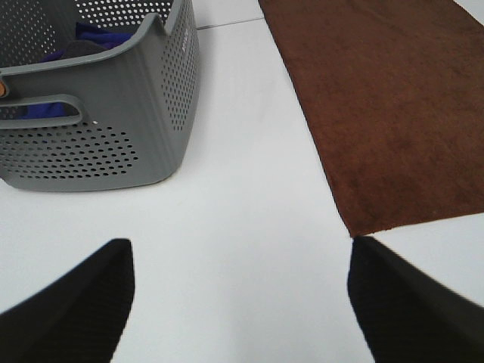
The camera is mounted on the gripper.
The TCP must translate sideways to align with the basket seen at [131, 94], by 3.9 inches left.
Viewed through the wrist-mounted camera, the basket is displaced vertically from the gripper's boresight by 0.4 inches up.
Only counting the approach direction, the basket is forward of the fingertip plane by 10.0 inches.
